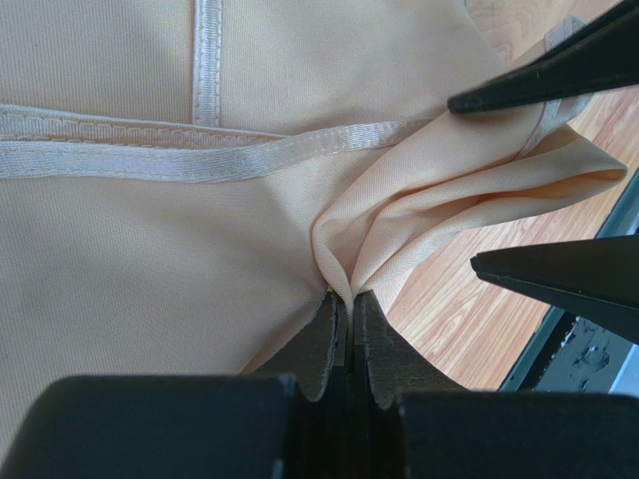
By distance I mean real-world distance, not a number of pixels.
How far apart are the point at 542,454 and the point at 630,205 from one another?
0.386m

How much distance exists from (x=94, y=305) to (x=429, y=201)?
106 millimetres

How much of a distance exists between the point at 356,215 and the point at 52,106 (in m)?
0.089

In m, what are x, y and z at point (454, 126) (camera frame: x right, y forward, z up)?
(0.046, 0.142, 0.038)

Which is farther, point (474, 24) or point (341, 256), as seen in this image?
point (474, 24)

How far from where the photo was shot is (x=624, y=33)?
8.9 cm

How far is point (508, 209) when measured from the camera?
0.476 ft

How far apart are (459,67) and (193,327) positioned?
0.139 metres

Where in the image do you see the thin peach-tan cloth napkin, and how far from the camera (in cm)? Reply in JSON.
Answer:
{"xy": [101, 259], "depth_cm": 12.0}

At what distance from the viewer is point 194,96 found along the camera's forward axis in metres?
0.127

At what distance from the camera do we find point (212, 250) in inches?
5.34

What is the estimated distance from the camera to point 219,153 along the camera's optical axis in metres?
0.131

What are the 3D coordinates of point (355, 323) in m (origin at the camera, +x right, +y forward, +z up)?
(0.009, 0.108, -0.021)

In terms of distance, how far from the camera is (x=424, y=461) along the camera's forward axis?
0.096 ft

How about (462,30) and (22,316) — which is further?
(462,30)

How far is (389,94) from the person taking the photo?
160 mm

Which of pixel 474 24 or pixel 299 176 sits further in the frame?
pixel 474 24

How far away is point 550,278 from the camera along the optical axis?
13.2 cm
